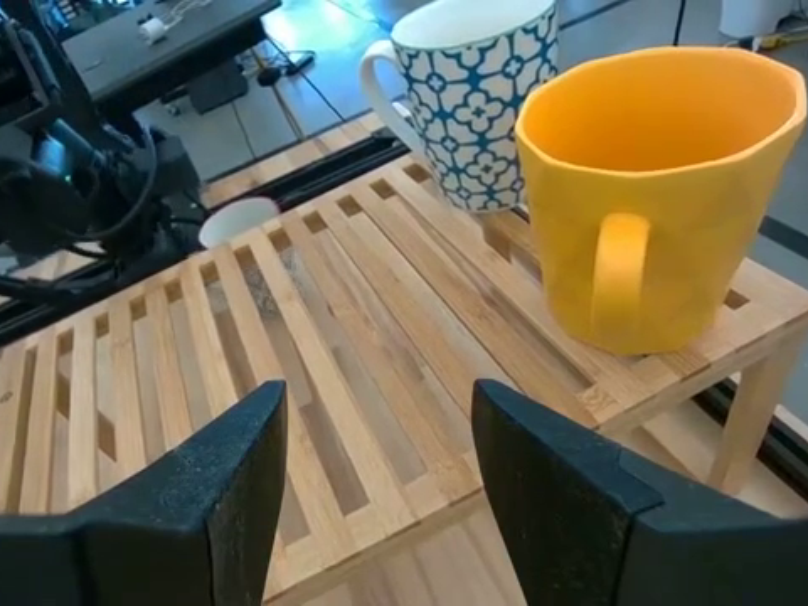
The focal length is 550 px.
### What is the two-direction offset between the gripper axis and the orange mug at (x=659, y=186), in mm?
right by 89 millimetres, up by 32 millimetres

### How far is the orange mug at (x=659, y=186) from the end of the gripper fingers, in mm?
about 119 millimetres

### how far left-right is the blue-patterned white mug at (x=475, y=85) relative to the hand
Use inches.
right by 2.3 inches

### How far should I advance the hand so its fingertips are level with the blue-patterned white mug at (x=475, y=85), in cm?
about 19.0 centimetres

